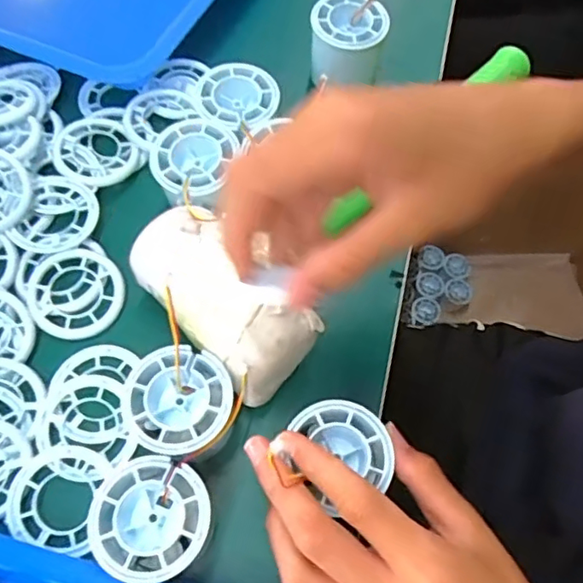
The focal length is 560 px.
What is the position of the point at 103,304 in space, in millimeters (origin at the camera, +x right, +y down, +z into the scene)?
(-118, 8, 357)

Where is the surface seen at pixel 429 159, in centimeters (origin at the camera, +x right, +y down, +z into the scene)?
(5.3, -5.0, 21.5)

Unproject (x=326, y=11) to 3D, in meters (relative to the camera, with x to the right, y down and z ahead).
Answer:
(0.025, -0.200, 0.404)

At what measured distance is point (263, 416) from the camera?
34.5 centimetres

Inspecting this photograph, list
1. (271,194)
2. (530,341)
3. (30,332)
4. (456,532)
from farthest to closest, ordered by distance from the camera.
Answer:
1. (530,341)
2. (30,332)
3. (456,532)
4. (271,194)

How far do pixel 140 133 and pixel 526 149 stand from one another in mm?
278

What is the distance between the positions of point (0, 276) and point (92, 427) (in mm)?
114

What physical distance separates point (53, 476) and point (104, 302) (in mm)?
106

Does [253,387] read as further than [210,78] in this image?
No

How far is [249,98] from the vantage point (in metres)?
0.38

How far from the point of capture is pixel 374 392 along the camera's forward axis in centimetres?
35.6

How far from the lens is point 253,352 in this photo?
29.5cm

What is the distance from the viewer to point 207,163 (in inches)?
14.13

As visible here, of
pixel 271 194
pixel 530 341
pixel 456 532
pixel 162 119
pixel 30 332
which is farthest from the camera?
pixel 530 341

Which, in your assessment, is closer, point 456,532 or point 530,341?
point 456,532

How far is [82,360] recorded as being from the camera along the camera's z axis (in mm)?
347

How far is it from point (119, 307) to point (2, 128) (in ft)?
0.50

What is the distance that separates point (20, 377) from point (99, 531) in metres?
0.11

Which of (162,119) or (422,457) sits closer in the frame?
(422,457)

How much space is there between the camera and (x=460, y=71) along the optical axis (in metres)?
0.78

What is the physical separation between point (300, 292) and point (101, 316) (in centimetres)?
17.4

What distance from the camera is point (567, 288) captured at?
1122 mm

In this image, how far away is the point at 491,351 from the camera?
21.36 inches
